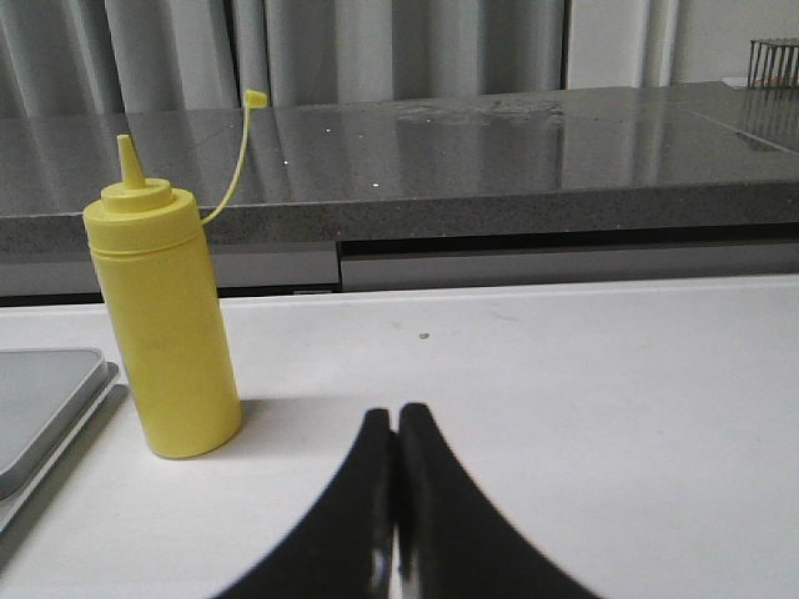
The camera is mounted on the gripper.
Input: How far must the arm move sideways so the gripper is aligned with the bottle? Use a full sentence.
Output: Lining my fingers up with the bottle takes a sideways move of 13.8 centimetres to the left.
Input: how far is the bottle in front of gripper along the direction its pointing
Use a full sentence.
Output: The along-axis distance from the fingertips to the bottle works out to 22.2 centimetres.
